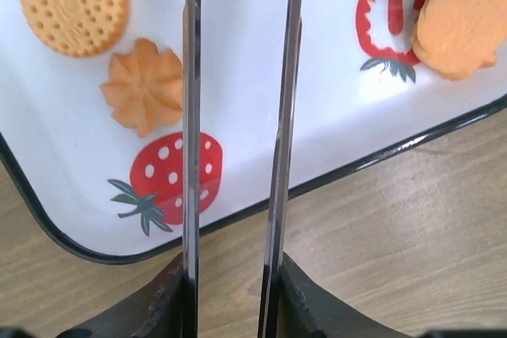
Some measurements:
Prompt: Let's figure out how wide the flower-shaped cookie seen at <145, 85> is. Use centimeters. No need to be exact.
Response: 4cm

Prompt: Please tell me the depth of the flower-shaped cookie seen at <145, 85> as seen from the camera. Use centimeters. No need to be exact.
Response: 18cm

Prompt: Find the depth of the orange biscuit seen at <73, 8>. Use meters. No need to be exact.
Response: 0.18m

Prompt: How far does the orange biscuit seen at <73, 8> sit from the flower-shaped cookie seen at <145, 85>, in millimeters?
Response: 46mm

